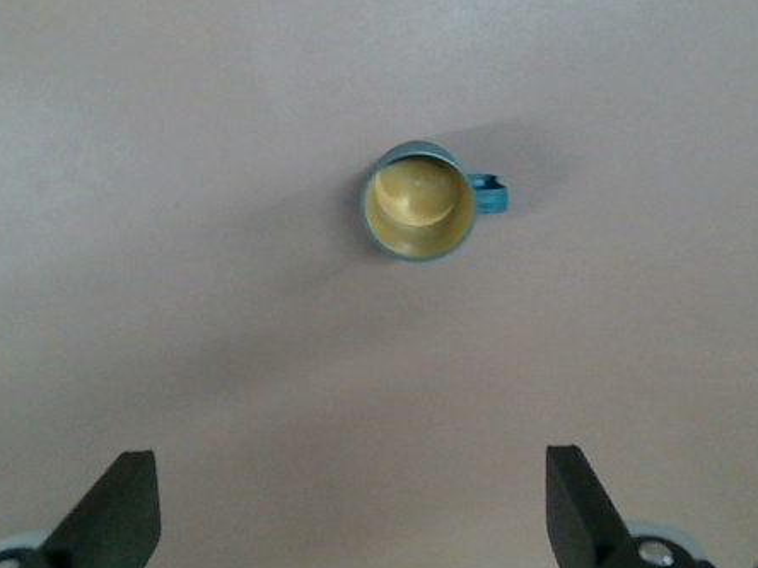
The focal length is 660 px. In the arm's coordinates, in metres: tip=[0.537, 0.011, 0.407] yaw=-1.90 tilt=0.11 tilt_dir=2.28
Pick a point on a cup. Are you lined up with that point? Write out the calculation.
Cup: pixel (419, 200)
Spot straight below the gripper: (407, 187)
Offset right in the picture ≈ 0.010 m
Offset up in the picture ≈ -0.011 m
Picture right, in the arm's axes = (cos(yaw), sin(yaw)) = (cos(-1.90), sin(-1.90)) = (-0.323, -0.946)
Picture up, in the arm's axes = (-sin(yaw), cos(yaw)) = (0.946, -0.323)
Move = offset right * picture right + offset up * picture up = 0.010 * (-0.323, -0.946) + (-0.011) * (0.946, -0.323) = (-0.014, -0.006) m
Target = tip + move = (0.537, 0.011) + (-0.014, -0.006) = (0.523, 0.005) m
Distance to move = sqrt((-0.014)^2 + (-0.006)^2) = 0.015 m
Lined up (within 0.02 m)? 0.015 < 0.02, so yes
